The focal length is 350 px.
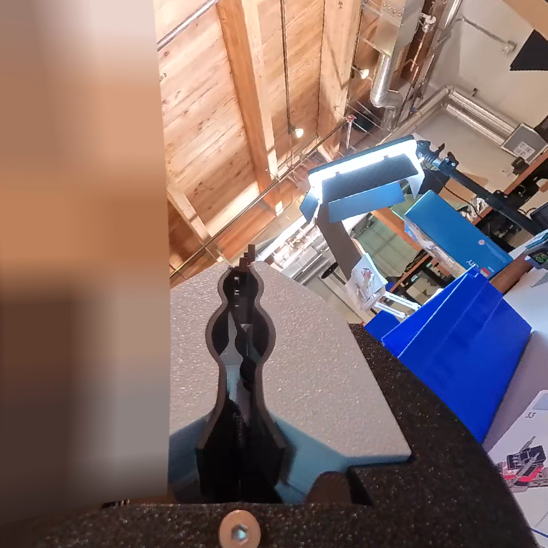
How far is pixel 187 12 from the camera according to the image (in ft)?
9.093

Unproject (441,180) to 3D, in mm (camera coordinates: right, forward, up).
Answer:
(1175, 2677, 656)

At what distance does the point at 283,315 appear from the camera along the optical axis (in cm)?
9.9

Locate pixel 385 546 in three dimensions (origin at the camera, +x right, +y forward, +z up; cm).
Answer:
(1.5, 4.9, -3.8)

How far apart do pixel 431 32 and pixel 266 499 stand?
5.653m

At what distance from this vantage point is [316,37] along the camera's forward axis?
415.2 centimetres

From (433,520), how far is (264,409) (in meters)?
0.033

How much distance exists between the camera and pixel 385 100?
4.848 metres

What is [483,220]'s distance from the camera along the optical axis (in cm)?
273.0

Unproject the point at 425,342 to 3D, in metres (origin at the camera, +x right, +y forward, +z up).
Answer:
(0.150, 0.368, -0.071)

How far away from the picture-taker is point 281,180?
16.534 feet

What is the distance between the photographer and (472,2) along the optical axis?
4.561 meters

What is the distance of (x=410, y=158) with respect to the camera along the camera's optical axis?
907 millimetres

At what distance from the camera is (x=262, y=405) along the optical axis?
72 millimetres
